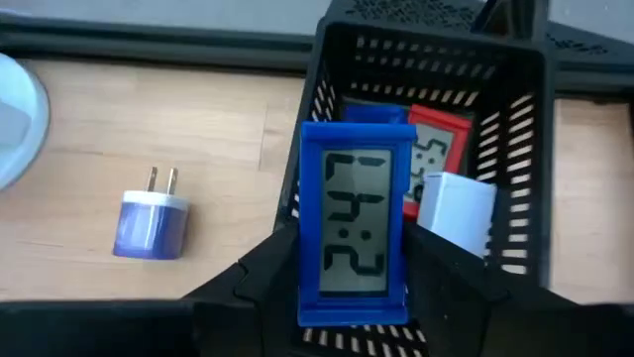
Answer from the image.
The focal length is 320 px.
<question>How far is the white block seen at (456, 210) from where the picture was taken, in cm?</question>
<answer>16.5 centimeters.</answer>
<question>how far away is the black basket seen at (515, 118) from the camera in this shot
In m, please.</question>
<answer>0.169 meters.</answer>
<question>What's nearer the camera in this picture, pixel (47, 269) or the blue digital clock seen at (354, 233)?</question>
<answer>The blue digital clock seen at (354, 233).</answer>
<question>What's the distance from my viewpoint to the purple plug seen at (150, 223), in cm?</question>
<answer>17.2 centimeters.</answer>
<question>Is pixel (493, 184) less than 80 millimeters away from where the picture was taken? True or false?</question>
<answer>False.</answer>
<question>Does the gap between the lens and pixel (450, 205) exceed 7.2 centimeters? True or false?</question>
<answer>True.</answer>
